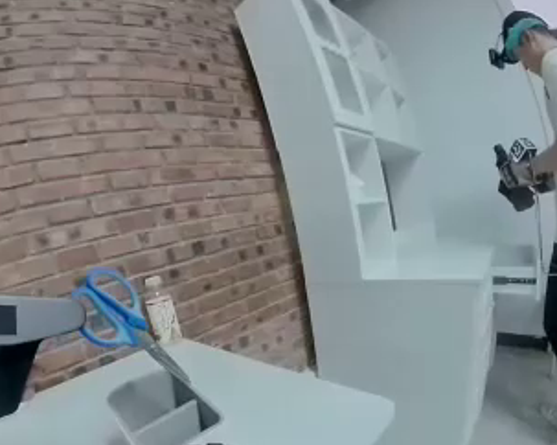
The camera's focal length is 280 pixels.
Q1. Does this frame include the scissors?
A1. yes

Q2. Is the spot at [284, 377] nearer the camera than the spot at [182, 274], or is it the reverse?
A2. the spot at [284, 377]

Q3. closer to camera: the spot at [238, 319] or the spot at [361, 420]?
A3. the spot at [361, 420]

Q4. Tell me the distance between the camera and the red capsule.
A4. red capsule not found

